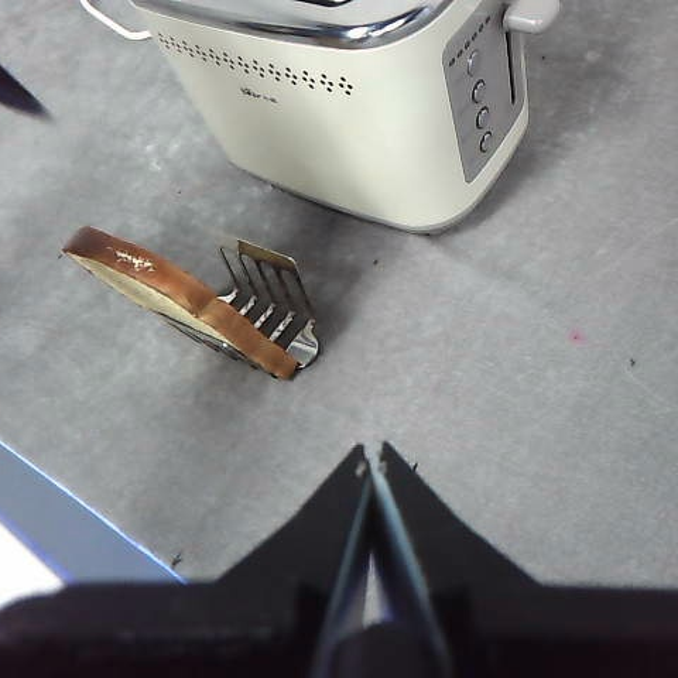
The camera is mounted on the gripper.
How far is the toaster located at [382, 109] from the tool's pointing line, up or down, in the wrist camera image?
up 6.1 centimetres
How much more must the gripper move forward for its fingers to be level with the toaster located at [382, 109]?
28.4 centimetres
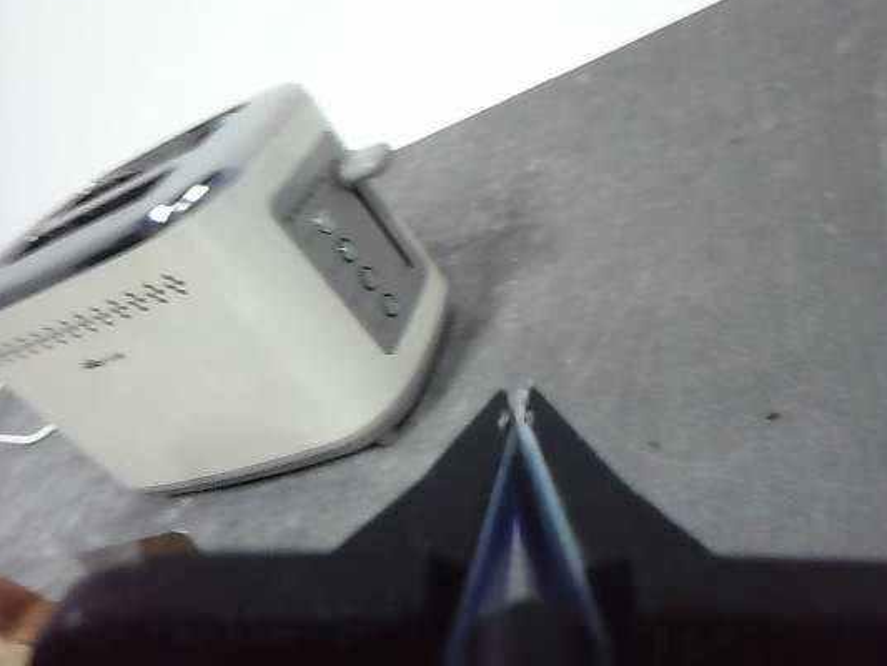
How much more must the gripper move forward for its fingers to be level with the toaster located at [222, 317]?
23.1 centimetres
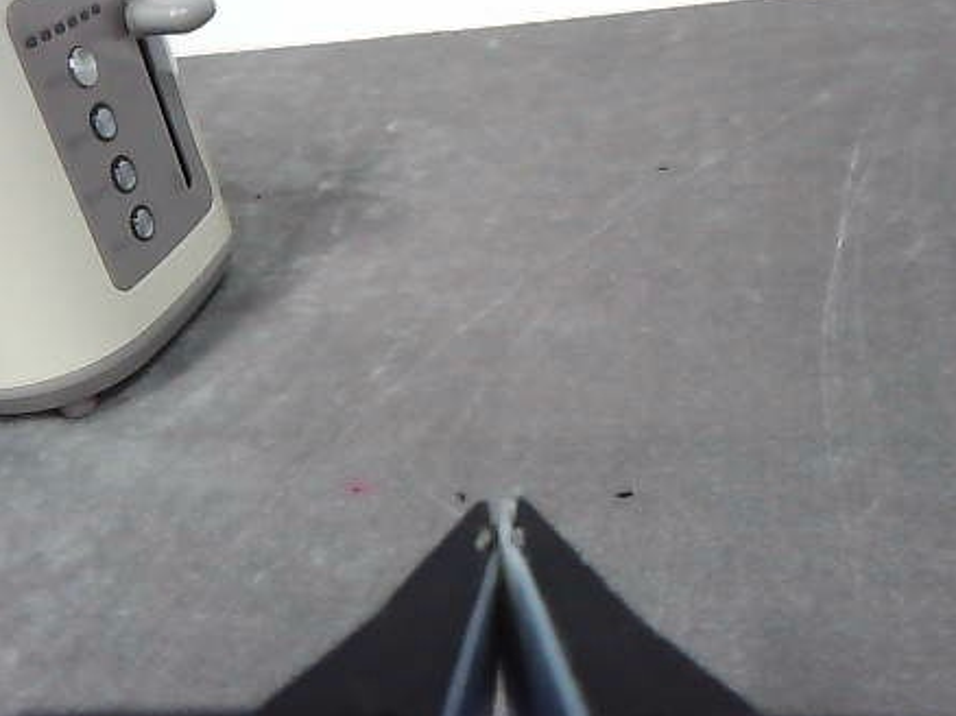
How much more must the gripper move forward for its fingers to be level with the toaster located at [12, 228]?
22.4 centimetres
